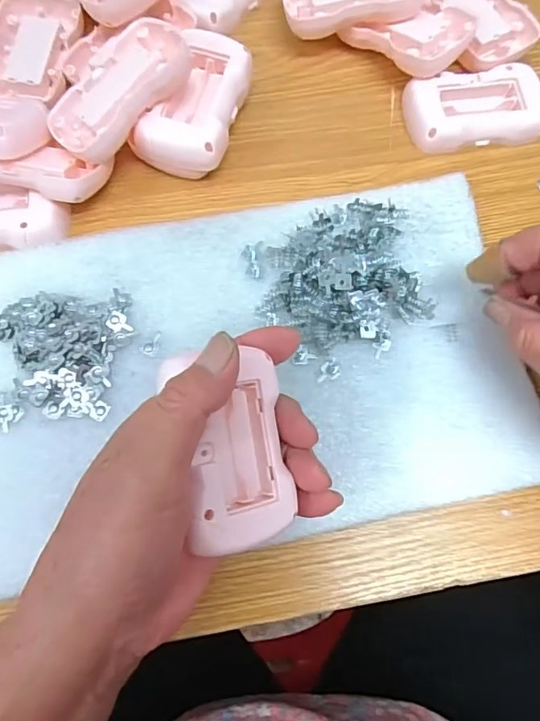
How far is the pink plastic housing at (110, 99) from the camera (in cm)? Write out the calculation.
Endpoints: (168, 24), (56, 141)
True size ≈ 9.4 cm
Size in the image = √((168 − 56)² + (141 − 24)²) = 162 px
Focal length ≈ 500 px
Depth = focal length × true size ÷ size in the image = 500 × 9.4 ÷ 162 = 29.0 cm
